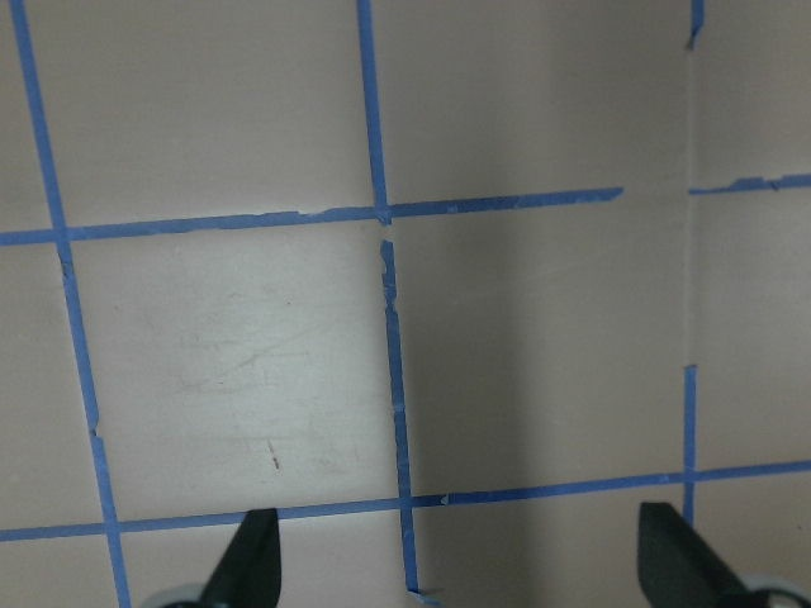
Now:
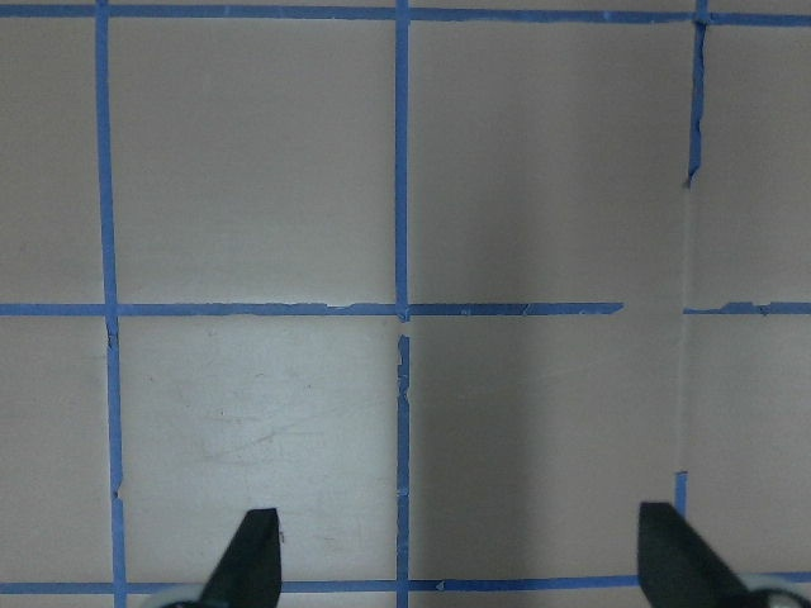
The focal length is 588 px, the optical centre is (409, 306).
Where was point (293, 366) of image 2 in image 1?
[268, 283]
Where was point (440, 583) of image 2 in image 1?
[444, 497]
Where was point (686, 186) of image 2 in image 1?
[688, 48]
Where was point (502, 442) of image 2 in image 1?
[499, 348]
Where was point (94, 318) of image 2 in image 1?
[43, 245]
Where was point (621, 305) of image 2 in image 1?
[620, 190]
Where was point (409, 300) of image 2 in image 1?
[389, 201]
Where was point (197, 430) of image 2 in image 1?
[171, 359]
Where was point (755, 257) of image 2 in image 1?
[766, 126]
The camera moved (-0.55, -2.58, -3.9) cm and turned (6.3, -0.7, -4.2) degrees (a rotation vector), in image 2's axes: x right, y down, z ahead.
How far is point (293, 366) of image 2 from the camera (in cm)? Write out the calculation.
In image 1: (268, 283)
Lens distortion: small
Without the rotation = (268, 283) rotated by (-6.3, 0.7, 4.2) degrees = (275, 338)
Disparity in y = 338 - 366 = -28 px
Pixels from centre = 338 - 306 = 32 px
Depth = (focal length * move down - pixels from centre * move ahead) / disparity = (588 * (-2.58) - 32 * (-3.9)) / (-28) = (-1517.04 - (-124.8)) / (-28) = -1392.24 / (-28) = 49.7 cm
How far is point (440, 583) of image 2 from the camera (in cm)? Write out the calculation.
In image 1: (444, 497)
Lens distortion: small
Without the rotation = (444, 497) rotated by (-6.3, 0.7, 4.2) degrees = (436, 574)
Disparity in y = 574 - 583 = -9 px, too small to triangulate
Depth: about 50.8 cm
